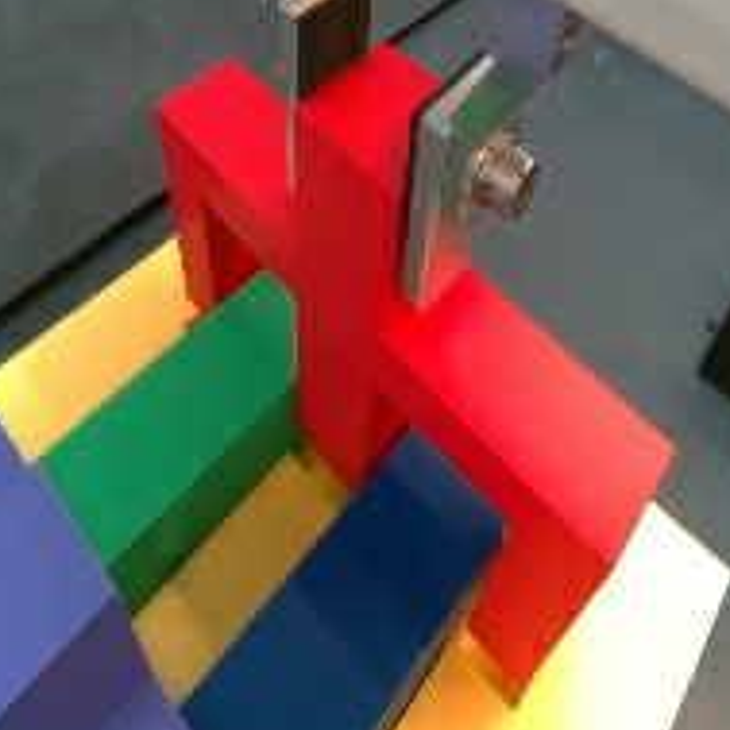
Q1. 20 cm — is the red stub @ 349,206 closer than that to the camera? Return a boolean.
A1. true

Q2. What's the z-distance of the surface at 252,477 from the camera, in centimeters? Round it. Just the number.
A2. 20

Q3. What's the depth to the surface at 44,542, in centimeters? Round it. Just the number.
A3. 11

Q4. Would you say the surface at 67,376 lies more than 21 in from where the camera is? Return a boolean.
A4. false

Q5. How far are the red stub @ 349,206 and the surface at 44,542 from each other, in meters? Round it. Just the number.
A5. 0.08

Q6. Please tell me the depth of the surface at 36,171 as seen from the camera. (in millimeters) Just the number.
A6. 308

